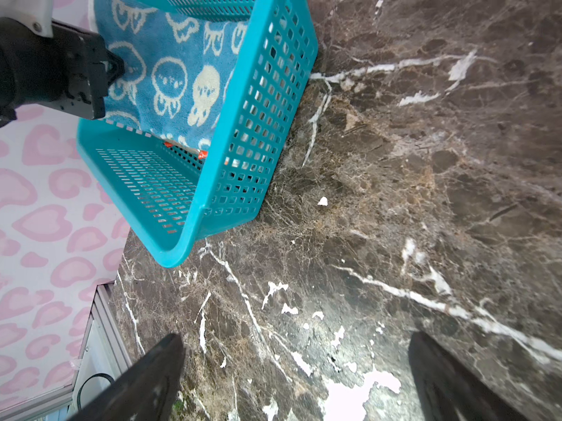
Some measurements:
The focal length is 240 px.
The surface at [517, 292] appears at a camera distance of 0.14 m.
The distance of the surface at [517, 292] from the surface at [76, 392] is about 0.89 m.
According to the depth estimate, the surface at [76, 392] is 0.61 m from the camera.
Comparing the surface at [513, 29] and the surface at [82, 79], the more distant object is the surface at [82, 79].
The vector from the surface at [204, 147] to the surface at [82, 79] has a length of 0.11 m.
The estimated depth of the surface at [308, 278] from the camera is 0.23 m.
